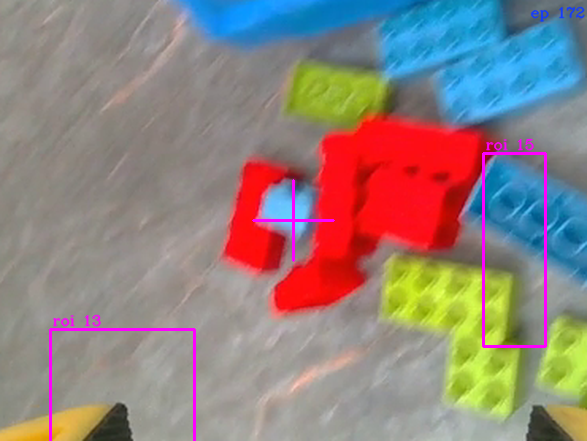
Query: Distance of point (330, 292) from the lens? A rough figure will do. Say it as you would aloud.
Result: thirty-three centimetres
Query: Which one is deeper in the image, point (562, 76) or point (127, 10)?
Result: point (127, 10)
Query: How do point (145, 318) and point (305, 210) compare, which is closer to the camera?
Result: point (305, 210)
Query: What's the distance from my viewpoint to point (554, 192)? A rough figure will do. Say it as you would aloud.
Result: twenty-six centimetres
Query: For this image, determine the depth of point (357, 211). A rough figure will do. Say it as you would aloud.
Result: thirty-two centimetres
